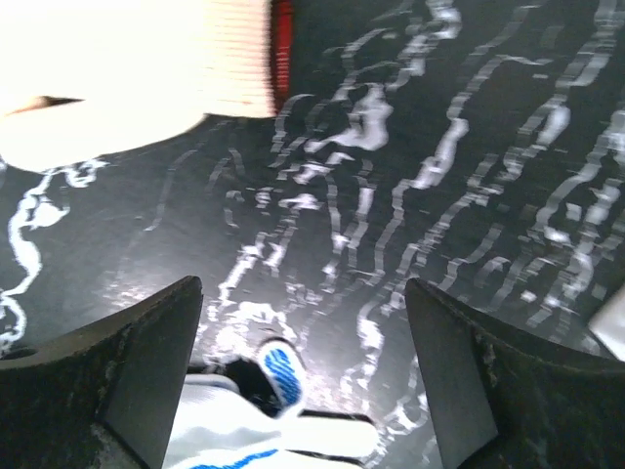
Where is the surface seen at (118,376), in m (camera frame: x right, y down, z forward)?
(-0.042, 0.031, 0.086)

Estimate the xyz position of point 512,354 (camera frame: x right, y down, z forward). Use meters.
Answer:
(0.041, 0.023, 0.075)

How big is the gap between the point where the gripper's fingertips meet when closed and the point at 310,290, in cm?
10.6

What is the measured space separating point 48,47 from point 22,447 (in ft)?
0.660

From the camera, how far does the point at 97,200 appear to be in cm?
22.4

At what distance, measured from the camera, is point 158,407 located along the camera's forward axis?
0.357 ft

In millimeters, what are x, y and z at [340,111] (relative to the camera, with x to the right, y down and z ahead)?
(22, -77, 234)

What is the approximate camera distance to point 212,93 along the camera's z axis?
210 millimetres

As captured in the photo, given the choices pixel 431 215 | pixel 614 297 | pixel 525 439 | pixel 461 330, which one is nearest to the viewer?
pixel 525 439

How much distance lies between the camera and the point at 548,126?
0.255 m

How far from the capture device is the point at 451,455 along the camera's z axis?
0.342ft

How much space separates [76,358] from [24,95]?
18.8 centimetres

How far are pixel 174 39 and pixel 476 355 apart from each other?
0.207 m

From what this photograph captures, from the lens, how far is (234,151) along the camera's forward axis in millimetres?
230

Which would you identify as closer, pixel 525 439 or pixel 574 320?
pixel 525 439

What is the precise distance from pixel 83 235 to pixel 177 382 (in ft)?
0.477

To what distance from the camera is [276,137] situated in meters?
0.231

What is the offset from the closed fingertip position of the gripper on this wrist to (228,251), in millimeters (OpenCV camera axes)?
(-48, -10, 91)

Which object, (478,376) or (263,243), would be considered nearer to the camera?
(478,376)

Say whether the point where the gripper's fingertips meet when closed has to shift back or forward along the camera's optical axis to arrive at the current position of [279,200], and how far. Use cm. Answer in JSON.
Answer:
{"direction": "forward", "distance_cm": 9.0}

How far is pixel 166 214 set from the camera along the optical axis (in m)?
0.231

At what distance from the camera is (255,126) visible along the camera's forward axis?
0.228 metres

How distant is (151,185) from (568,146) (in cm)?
27.6

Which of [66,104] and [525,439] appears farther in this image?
[66,104]

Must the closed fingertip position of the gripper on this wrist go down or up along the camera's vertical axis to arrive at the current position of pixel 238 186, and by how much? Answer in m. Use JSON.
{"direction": "up", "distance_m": 0.050}

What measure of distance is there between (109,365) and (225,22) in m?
0.189

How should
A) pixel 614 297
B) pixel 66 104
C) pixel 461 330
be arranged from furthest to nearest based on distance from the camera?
pixel 614 297 → pixel 66 104 → pixel 461 330
